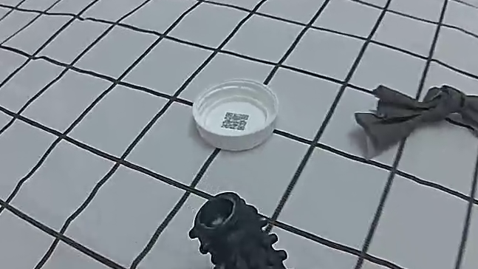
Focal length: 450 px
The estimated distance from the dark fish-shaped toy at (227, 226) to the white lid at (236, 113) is 4.1 inches.
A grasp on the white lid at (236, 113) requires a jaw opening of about 1.6 inches.
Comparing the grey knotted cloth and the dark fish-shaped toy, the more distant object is the grey knotted cloth.
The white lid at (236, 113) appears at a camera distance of 8.8 inches.
